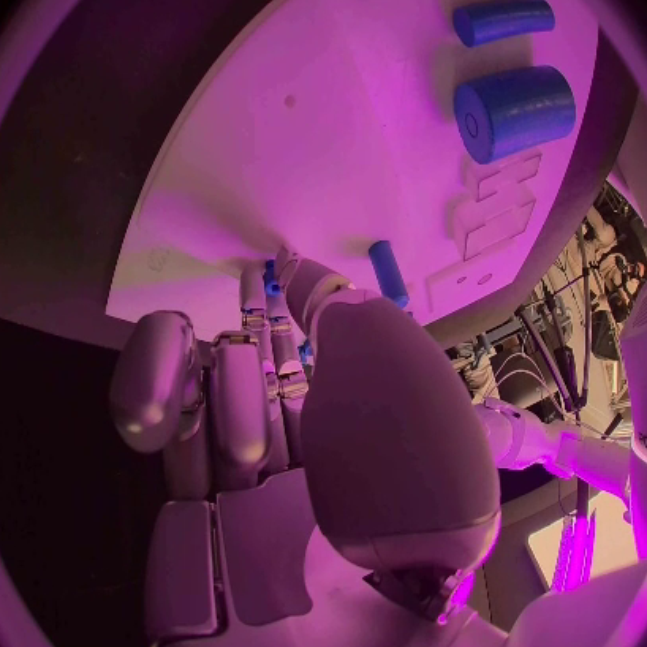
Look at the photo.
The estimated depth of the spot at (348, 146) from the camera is 9.3cm.
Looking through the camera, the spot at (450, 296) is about 26.4cm away.
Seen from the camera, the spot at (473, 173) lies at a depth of 10.8cm.
